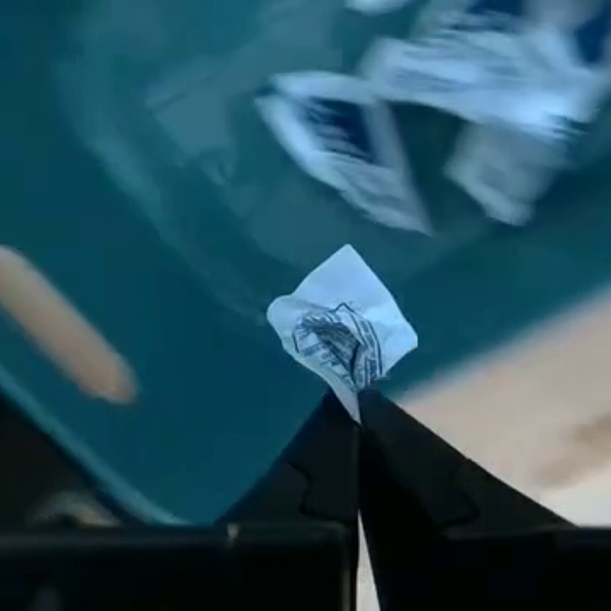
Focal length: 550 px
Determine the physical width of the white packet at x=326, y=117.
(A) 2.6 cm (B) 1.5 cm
A
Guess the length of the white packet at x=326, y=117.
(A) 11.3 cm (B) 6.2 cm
B
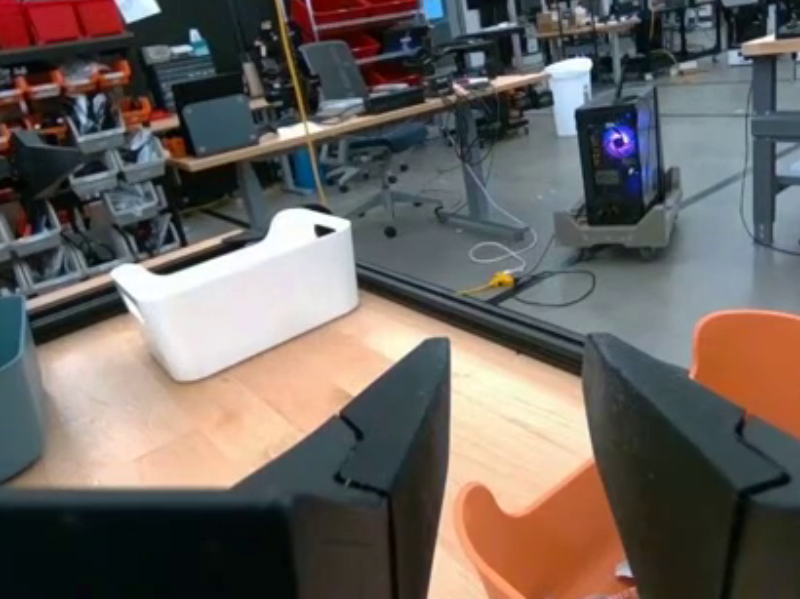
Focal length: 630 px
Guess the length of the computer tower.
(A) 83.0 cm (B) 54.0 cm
B
